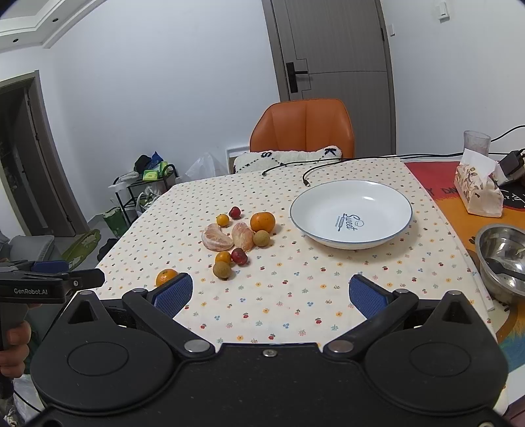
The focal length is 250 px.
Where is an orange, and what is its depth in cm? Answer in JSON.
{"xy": [261, 220], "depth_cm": 41.6}
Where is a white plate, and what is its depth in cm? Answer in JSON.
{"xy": [348, 214], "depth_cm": 43.1}
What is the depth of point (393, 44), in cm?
126.1
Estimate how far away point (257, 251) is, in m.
0.396
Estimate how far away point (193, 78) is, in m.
1.649
